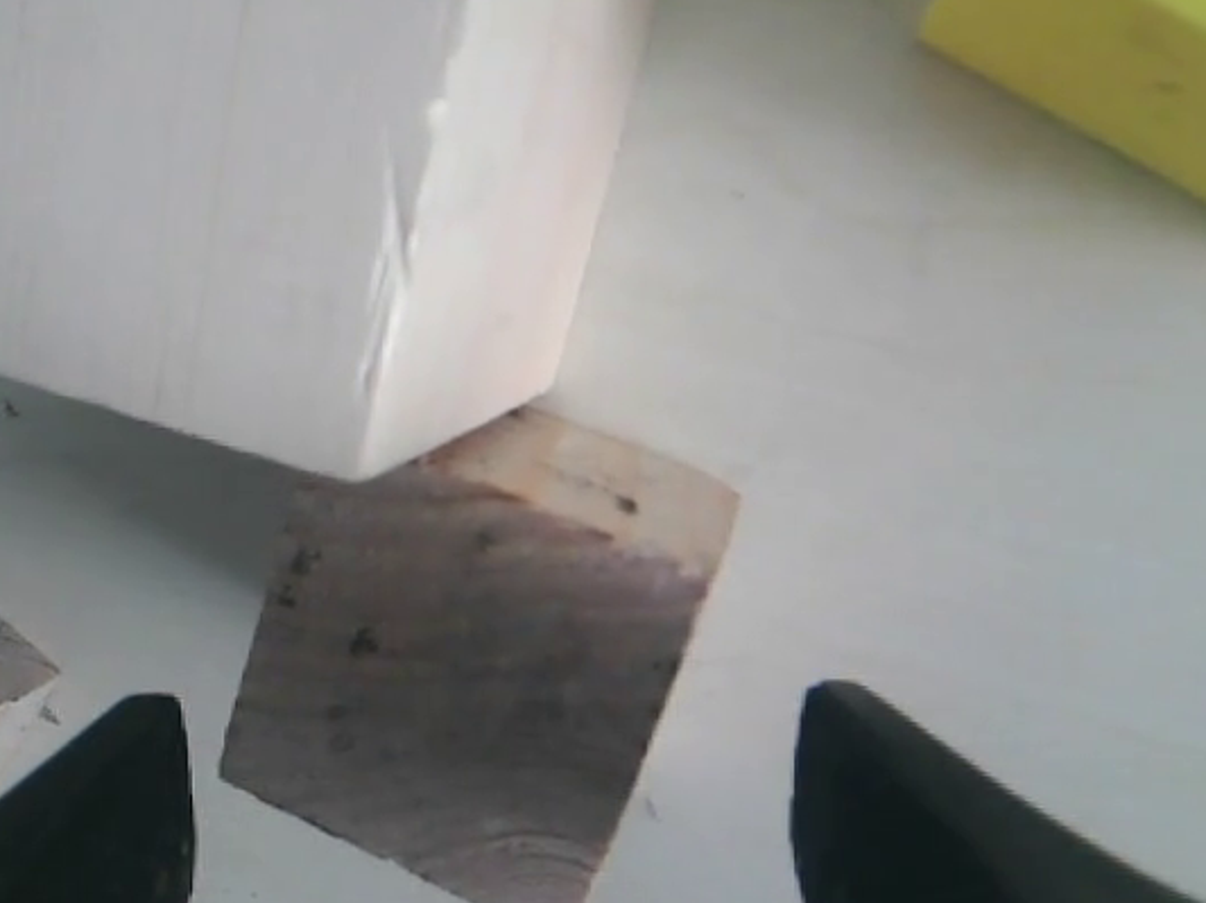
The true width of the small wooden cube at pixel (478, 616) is 5 centimeters.
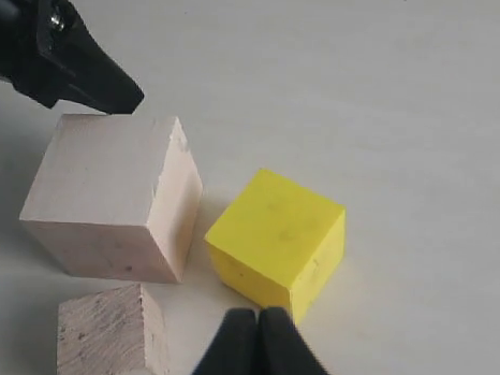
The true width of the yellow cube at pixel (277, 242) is 8 centimeters.
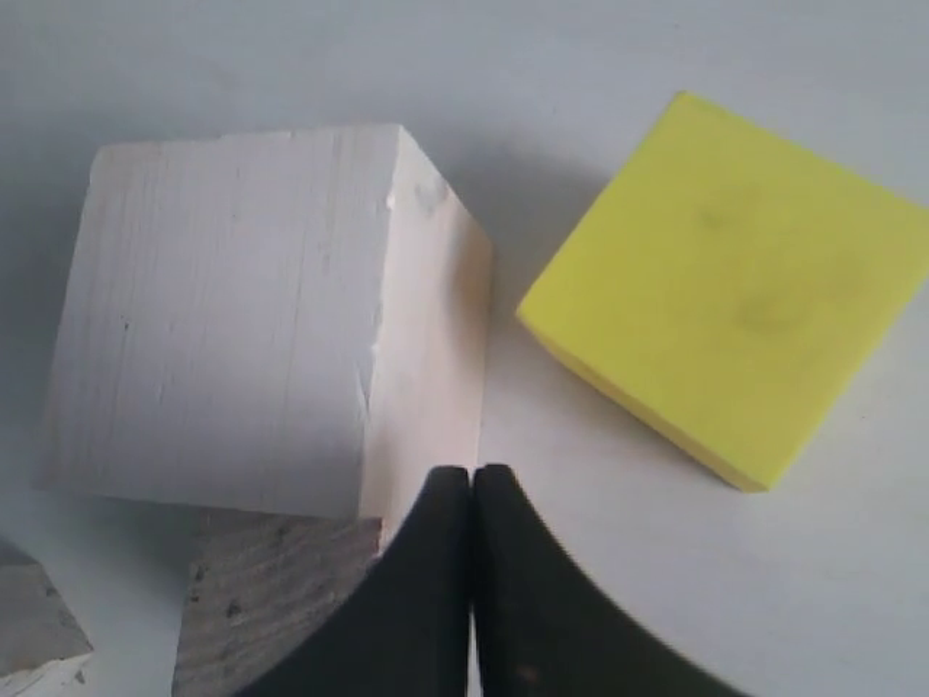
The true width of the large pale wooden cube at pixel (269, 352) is 11 centimeters.
